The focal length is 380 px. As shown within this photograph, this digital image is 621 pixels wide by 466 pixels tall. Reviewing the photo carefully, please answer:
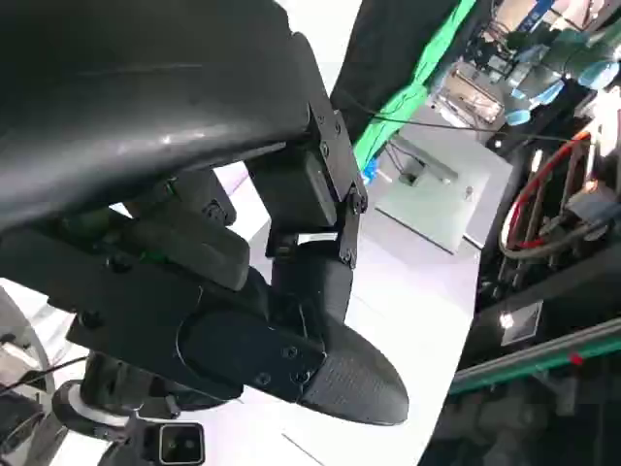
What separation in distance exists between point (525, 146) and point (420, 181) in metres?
5.574

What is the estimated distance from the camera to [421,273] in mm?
2264

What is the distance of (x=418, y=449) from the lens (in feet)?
5.713

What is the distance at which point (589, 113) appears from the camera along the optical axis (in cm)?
514.1

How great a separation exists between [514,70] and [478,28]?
0.546ft

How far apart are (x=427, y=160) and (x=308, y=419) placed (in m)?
1.233

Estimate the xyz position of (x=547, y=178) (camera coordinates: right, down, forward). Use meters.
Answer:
(3.310, -0.807, 5.406)

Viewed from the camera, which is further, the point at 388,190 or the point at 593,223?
the point at 593,223

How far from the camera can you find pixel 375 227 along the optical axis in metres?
2.343

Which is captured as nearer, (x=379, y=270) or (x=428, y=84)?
(x=428, y=84)

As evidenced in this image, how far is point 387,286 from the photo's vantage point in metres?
2.158

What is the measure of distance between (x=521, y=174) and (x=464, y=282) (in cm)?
447.3

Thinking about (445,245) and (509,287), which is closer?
(445,245)

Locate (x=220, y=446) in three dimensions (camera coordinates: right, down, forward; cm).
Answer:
(-38.9, 87.2, 155.5)

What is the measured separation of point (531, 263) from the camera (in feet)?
14.305

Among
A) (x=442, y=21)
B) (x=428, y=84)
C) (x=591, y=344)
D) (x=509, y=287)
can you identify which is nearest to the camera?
(x=442, y=21)

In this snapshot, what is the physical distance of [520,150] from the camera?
6.146 meters

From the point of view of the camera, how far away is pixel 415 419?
1.806 meters

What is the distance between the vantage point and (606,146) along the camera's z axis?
448.7 centimetres

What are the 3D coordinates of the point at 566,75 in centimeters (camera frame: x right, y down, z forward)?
(64.9, -41.4, 97.8)

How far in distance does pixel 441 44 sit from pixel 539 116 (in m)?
5.820

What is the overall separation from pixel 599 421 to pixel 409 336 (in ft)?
6.770

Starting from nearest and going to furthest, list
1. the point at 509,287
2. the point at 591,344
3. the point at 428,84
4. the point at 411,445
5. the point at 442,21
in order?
the point at 442,21
the point at 428,84
the point at 411,445
the point at 591,344
the point at 509,287
